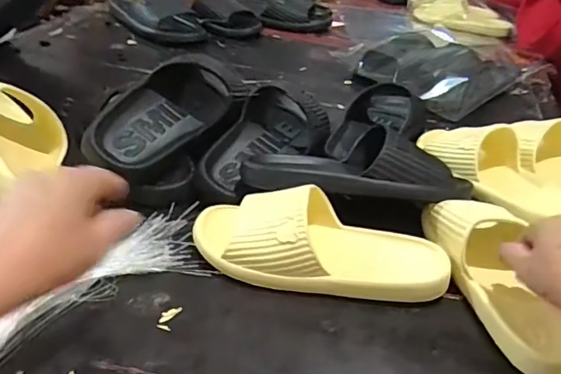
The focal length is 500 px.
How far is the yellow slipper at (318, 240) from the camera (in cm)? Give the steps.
Edges: (193, 226), (447, 255)
Physical span across the view ≈ 24.4 cm
Span in the image = √((447 - 193)² + (255 - 226)²) = 256 px
Depth = focal length × physical span / span in the image = 500 × 24.4 / 256 = 47.7 cm
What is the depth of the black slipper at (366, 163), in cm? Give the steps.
Edges: (239, 169), (472, 186)
Physical span across the view ≈ 25.7 cm
Span in the image = √((472 - 239)² + (186 - 169)²) = 234 px
Depth = focal length × physical span / span in the image = 500 × 25.7 / 234 = 54.9 cm
